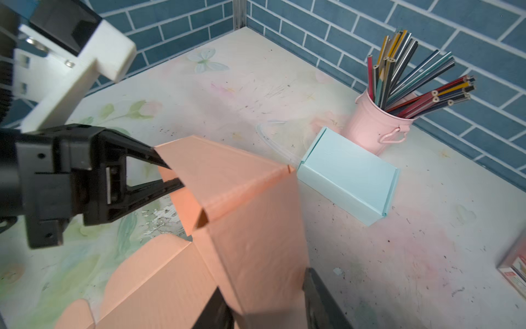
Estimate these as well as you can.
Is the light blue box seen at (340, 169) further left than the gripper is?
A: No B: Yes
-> A
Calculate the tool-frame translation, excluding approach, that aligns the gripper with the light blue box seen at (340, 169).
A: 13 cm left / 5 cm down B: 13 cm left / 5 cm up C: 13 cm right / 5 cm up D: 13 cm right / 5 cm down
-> D
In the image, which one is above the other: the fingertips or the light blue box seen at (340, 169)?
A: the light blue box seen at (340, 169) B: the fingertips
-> A
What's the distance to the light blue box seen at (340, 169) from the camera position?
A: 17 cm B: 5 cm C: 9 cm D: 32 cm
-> D
